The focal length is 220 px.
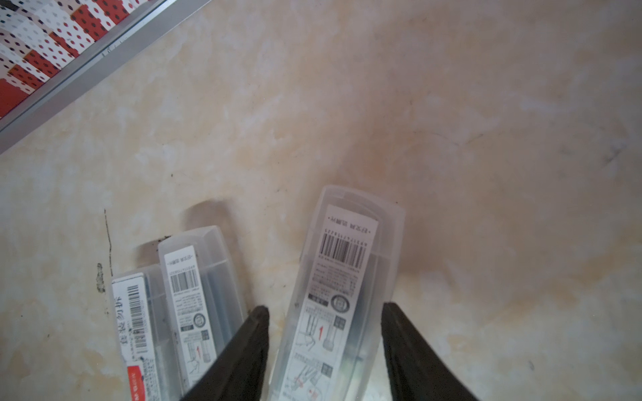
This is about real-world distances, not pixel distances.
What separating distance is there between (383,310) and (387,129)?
0.274 feet

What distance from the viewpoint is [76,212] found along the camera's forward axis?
19.7 cm

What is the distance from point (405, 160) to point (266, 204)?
8.3 cm

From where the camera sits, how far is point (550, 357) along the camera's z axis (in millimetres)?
94

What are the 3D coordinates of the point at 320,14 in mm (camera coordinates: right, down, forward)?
(-1, -103, 136)

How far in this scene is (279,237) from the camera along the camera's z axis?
0.442 feet

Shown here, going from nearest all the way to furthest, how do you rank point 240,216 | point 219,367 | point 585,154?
point 219,367, point 585,154, point 240,216

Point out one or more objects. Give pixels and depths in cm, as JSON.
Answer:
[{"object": "compass case", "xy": [350, 243], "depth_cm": 10.5}]

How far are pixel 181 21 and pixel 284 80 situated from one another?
0.107m

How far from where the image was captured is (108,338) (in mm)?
174

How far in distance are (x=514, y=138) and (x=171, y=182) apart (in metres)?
0.208

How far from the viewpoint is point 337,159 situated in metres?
0.126

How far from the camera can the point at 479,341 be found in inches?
3.99

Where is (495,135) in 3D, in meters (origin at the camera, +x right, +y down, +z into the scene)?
(0.081, -0.027, 0.105)

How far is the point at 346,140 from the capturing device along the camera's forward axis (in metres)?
0.126

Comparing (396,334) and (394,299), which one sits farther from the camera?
(394,299)

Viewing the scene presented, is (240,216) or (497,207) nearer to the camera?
(497,207)

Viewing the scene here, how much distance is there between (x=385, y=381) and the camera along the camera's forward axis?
0.364 ft
